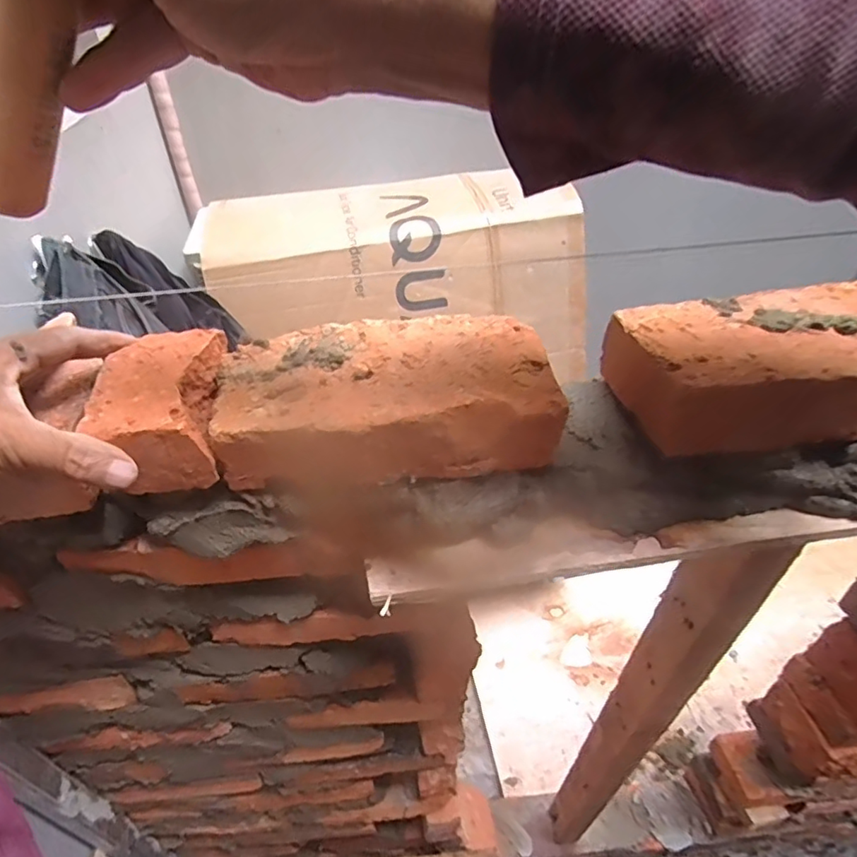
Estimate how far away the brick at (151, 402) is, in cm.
32.6
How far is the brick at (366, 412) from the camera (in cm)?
33.2
